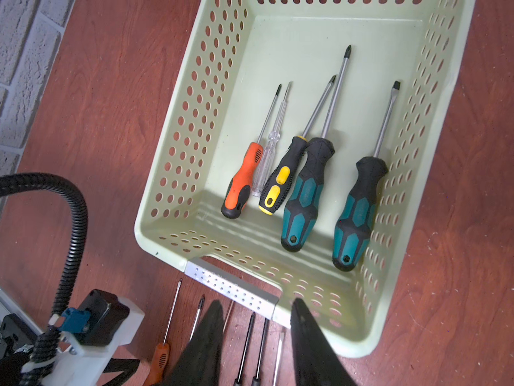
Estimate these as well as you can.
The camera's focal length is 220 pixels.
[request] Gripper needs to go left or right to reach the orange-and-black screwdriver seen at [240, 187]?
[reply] Left
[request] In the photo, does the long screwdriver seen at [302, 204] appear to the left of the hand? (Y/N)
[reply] N
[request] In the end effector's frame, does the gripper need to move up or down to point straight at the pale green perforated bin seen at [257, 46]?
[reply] Up
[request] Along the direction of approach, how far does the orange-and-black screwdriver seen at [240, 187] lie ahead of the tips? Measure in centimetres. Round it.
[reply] Around 15 centimetres
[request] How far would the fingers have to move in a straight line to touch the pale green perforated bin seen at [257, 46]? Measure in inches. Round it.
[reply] Around 11 inches
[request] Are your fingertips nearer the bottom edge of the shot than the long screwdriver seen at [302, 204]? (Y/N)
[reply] Y
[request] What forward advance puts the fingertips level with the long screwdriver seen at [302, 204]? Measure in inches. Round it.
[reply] Around 5 inches
